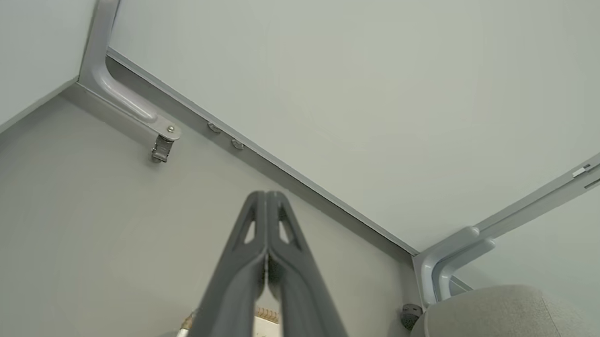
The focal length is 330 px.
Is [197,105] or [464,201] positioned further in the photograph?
[464,201]

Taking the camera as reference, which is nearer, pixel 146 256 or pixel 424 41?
pixel 146 256

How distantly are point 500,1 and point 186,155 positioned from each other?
63.2cm

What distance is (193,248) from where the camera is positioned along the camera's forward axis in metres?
0.580

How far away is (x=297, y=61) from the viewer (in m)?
0.641

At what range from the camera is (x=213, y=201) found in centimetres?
67.8

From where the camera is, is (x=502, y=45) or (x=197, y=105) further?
(x=197, y=105)

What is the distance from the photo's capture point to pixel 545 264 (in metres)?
0.914

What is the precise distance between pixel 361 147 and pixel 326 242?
25.5 cm

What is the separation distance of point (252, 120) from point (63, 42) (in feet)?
1.243

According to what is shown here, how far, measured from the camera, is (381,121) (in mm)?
705

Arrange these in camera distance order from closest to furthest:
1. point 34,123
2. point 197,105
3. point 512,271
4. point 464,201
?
point 34,123, point 197,105, point 464,201, point 512,271

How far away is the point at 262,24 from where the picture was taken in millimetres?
604

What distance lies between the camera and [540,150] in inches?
28.29

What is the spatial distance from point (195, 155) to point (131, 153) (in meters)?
0.148

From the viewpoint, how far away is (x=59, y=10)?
39.2 cm

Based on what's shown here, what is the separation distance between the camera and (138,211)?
0.554m

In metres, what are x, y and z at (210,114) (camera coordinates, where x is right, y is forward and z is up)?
(-0.200, 0.725, 0.123)

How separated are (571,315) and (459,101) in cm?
41.6

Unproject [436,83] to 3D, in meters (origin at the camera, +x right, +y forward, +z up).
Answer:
(0.251, 0.650, 0.158)

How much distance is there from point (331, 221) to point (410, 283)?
0.967 feet

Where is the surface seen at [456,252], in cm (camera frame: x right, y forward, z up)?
(41.5, 91.8, -22.5)

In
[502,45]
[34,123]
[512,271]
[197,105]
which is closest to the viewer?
[34,123]
